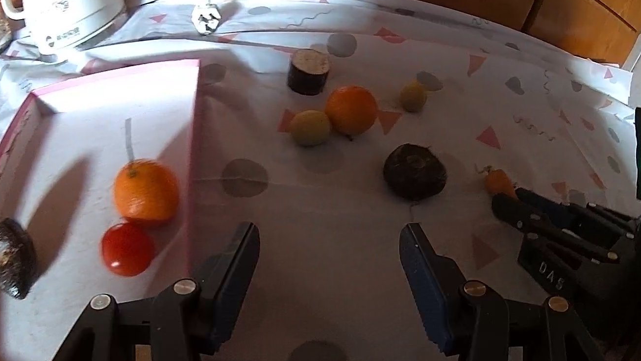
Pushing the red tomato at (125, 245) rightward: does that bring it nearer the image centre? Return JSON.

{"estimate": "yes"}

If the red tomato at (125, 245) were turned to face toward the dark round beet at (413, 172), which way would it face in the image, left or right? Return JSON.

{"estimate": "right"}

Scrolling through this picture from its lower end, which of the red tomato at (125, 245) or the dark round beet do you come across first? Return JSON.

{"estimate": "the red tomato"}

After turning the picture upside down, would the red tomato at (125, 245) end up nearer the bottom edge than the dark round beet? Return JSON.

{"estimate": "no"}

